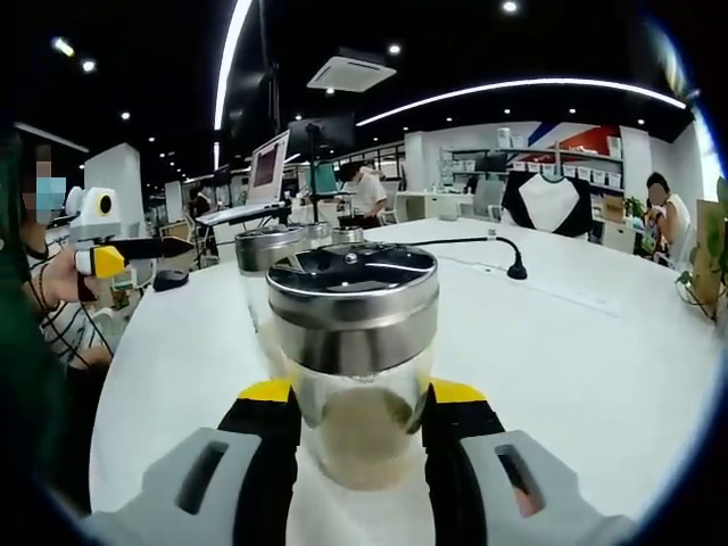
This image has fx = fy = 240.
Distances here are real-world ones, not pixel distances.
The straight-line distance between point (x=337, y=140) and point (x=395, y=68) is 165.1 cm.
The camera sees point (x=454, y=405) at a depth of 7.5 cm.
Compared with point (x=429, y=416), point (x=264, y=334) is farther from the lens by 7.9 cm.
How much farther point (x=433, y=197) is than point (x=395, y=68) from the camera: 101.1 cm.
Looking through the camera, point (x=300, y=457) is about 11.1 cm away.
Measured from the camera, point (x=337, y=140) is 180.0 cm away.
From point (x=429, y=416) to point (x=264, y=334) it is 12.4 cm.
